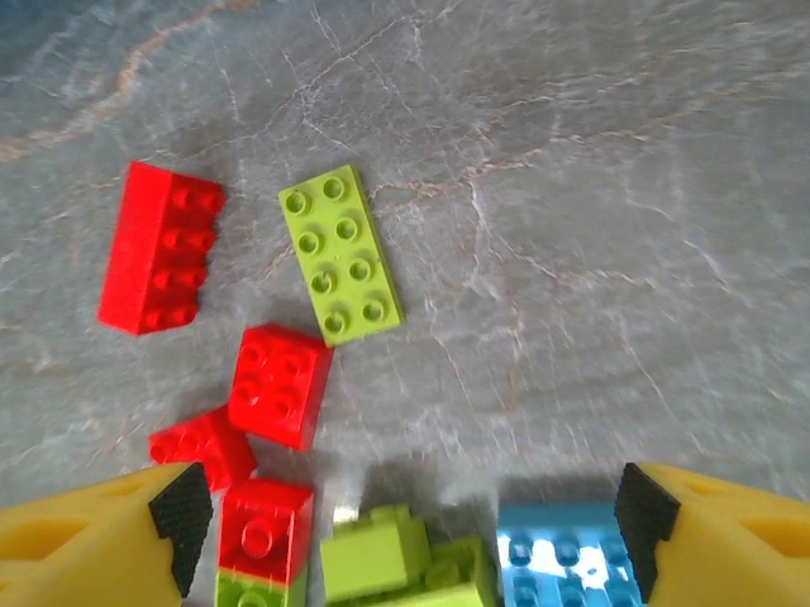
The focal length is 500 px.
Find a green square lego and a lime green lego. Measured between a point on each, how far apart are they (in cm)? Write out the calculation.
Green square lego: at (377, 553), depth ≈ 17.3 cm
Lime green lego: at (327, 215), depth ≈ 18.9 cm
Difference across the image ≈ 12.3 cm
Depth difference = 18.9 - 17.3 = 1.6 cm
Straight-line distance = √(difference across the image² + depth difference²) = √(12.3² + 1.6²) = 12.4 cm
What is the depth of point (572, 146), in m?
0.178
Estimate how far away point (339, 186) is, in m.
0.187
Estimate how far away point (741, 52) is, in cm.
16.4
